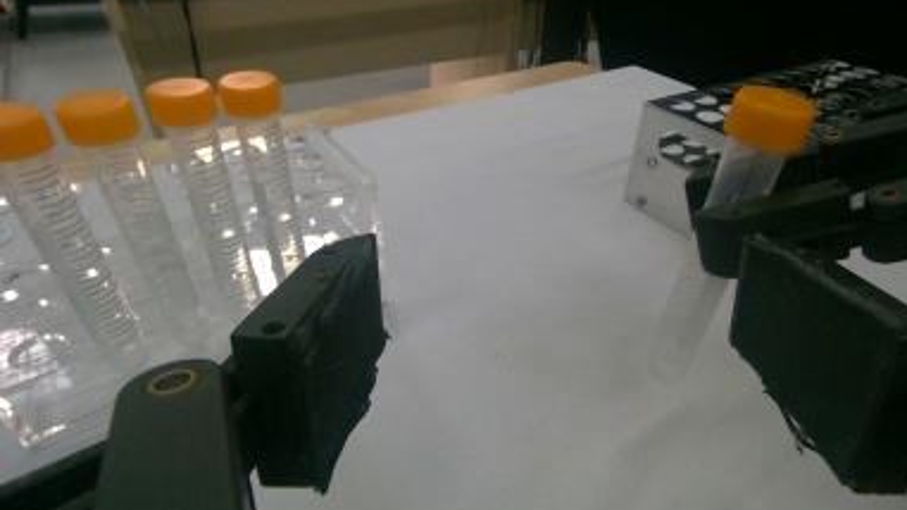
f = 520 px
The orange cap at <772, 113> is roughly 2 centimetres across.
